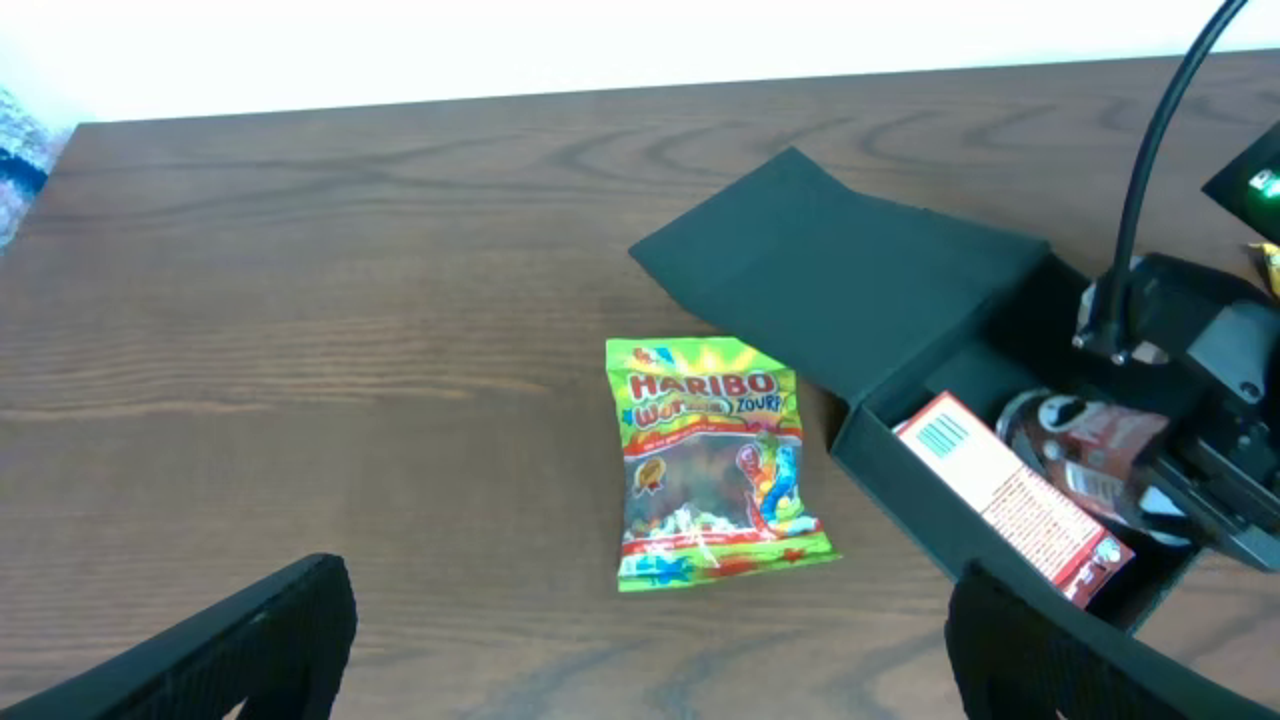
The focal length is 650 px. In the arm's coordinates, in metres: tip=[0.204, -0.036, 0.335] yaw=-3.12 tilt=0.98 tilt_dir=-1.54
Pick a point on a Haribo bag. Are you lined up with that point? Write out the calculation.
Haribo bag: pixel (717, 523)
Going straight down, the gripper lands at: (654, 701)
Gap right in the picture ≈ 0.040 m
Gap up in the picture ≈ 0.101 m
Picture right, in the arm's axes = (cos(yaw), sin(yaw)) = (cos(-3.12), sin(-3.12)) = (-1.000, -0.022)
Picture up, in the arm's axes = (-sin(yaw), cos(yaw)) = (0.022, -1.000)
Move = gap right × picture right + gap up × picture up = 0.040 × (-1.000, -0.022) + 0.101 × (0.022, -1.000) = (-0.038, -0.102) m
Target = tip + move = (0.204, -0.036) + (-0.038, -0.102) = (0.166, -0.138) m
Distance to move = √((-0.038)² + (-0.102)²) = 0.109 m
Lined up (within 0.02 m)? 0.109 ≥ 0.02, so no
